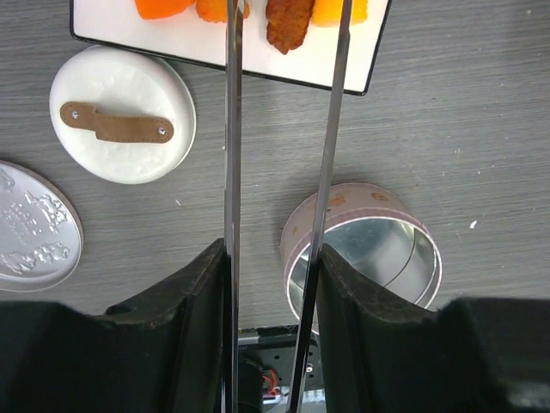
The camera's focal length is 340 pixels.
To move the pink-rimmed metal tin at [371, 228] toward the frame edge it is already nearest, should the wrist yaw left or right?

left

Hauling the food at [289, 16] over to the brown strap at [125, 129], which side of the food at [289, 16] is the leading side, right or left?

left

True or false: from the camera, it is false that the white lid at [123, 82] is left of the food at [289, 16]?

false

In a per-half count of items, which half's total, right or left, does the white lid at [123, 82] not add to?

right

